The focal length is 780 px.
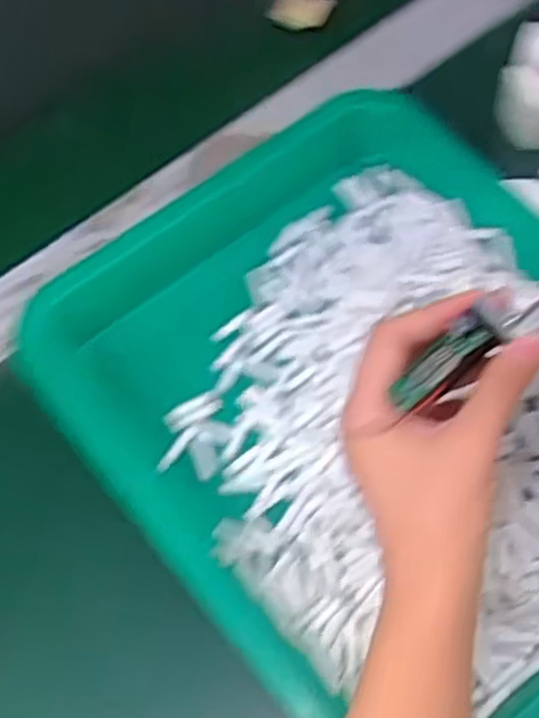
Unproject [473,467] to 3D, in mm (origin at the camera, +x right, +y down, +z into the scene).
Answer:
(76, 40, 284)

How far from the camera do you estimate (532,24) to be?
1.688 feet

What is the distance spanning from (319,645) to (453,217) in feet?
0.83

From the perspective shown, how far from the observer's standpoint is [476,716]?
318 millimetres

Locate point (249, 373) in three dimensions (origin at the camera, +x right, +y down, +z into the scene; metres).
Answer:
(-0.010, 0.009, 0.434)

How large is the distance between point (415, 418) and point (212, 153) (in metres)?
0.28

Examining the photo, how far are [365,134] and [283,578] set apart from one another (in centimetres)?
26.9

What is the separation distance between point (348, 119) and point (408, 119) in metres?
0.04

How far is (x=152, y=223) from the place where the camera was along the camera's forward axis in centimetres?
45.6

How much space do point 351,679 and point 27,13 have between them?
3.564 feet

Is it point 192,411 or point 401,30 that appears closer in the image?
point 192,411

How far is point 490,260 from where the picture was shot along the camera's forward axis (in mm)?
444

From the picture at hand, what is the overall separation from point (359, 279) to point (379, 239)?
0.101ft

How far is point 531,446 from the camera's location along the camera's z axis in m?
0.38

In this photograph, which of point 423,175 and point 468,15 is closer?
point 423,175

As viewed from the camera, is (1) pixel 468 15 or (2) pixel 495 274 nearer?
(2) pixel 495 274

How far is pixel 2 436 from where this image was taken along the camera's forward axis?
70.7cm

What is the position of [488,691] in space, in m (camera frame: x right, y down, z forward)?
(0.098, 0.149, 0.323)

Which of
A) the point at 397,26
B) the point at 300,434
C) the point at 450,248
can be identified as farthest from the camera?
the point at 397,26

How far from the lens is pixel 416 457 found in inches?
11.34

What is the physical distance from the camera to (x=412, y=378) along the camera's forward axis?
0.29 metres

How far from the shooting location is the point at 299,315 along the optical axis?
448 mm

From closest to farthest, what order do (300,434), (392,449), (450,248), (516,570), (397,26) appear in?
(392,449), (516,570), (300,434), (450,248), (397,26)
